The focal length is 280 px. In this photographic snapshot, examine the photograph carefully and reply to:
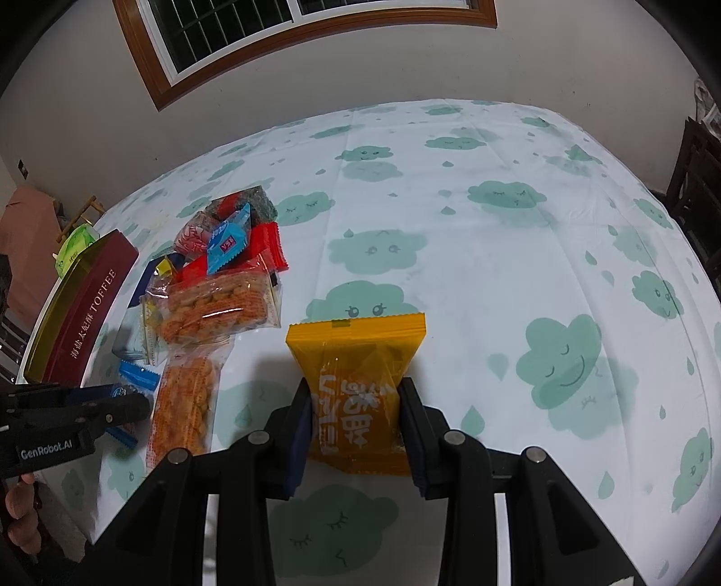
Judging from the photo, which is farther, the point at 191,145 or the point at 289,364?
the point at 191,145

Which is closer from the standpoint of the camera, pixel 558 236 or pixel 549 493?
pixel 549 493

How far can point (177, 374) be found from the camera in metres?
0.14

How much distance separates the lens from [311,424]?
0.330 ft

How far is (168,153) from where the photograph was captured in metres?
1.03

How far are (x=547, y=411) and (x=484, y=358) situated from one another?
4.5 centimetres

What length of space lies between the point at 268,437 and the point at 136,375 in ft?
0.52

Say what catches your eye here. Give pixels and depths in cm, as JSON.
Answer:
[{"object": "flat orange foil snack packet", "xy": [358, 356], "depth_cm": 11.3}]

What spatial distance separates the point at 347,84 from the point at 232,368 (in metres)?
1.16

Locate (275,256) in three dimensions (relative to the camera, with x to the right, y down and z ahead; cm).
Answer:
(-5.9, -4.1, 19.7)

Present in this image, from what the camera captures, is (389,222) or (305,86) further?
(305,86)

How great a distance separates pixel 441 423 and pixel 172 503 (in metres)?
0.09

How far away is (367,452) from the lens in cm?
9.9

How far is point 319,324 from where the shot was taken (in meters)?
0.13

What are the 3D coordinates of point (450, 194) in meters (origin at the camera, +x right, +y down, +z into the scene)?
(0.080, -0.099, 0.208)

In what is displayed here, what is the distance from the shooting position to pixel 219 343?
0.527 feet

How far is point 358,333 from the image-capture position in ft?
0.40

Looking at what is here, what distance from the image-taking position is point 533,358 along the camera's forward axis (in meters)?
0.12
